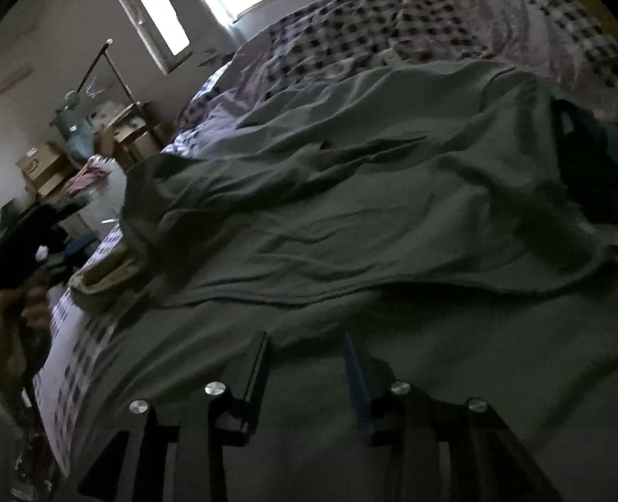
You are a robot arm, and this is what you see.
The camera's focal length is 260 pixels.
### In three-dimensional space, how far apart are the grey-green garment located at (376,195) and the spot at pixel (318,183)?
About 7.4cm.

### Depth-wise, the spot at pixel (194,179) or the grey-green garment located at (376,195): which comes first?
The grey-green garment located at (376,195).

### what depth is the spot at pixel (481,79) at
About 24.4cm.

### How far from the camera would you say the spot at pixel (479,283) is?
About 13.0cm.

